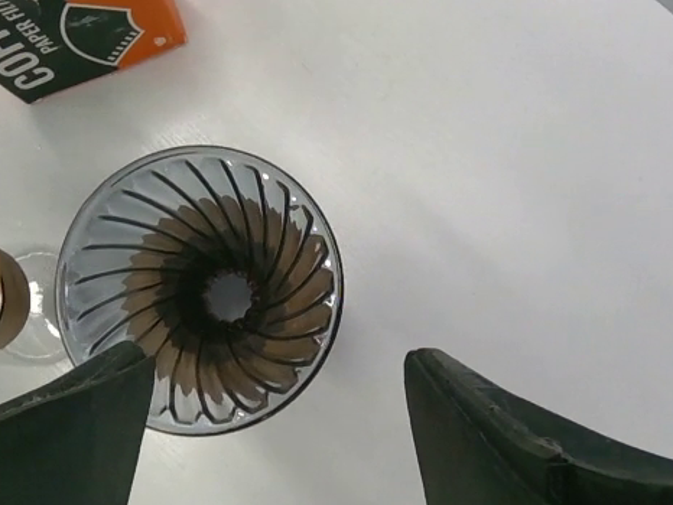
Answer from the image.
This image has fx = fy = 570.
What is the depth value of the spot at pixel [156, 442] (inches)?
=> 15.4 inches
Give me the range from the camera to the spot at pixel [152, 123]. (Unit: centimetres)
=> 42.1 centimetres
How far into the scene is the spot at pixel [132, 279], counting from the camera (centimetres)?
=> 24.7 centimetres
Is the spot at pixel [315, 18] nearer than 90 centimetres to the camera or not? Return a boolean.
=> true
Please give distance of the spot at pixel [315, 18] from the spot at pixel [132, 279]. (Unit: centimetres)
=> 27.7 centimetres
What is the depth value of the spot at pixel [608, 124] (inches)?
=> 17.0 inches
